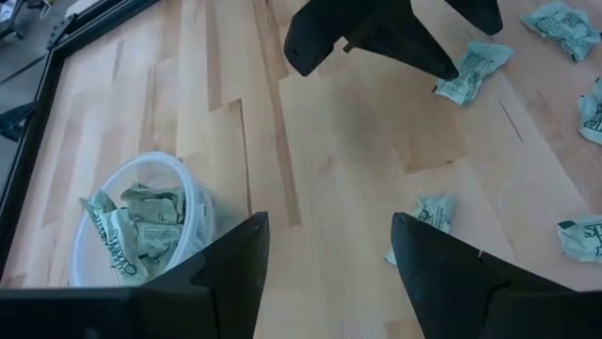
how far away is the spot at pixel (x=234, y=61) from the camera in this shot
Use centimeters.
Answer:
It's about 35.3 centimeters away.
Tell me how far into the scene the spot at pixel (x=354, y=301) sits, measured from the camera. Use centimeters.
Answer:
The camera is 20.4 centimeters from the spot at pixel (x=354, y=301).
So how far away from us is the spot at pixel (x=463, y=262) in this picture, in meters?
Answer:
About 0.069 meters from the camera.
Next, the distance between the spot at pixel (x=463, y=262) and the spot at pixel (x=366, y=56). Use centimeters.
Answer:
24.6 centimeters or so.
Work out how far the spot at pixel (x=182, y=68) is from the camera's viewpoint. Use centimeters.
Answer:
It's roughly 39.0 centimeters from the lens.
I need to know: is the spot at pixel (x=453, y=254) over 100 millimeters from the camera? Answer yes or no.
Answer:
no
